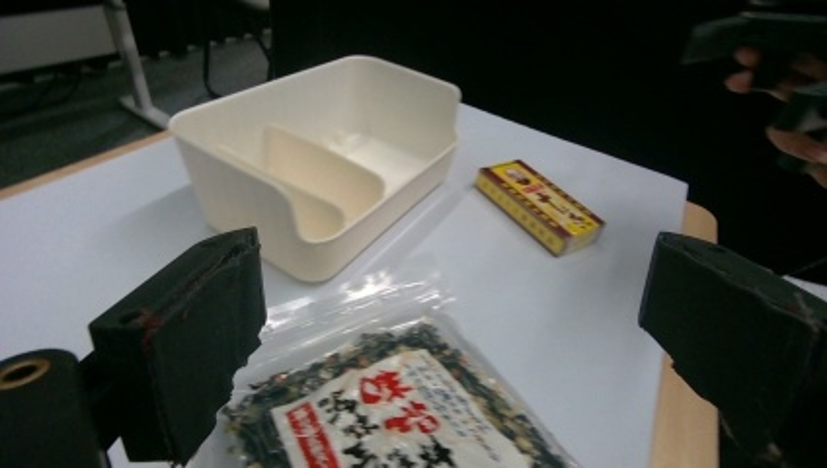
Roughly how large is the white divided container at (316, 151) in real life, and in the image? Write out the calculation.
True span ≈ 24.5 cm
Edges: (204, 212), (455, 128)
Apparent span = √((455 - 204)² + (212 - 128)²) = 265 px
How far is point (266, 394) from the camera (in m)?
0.233
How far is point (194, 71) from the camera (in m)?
2.088
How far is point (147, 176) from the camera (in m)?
0.389
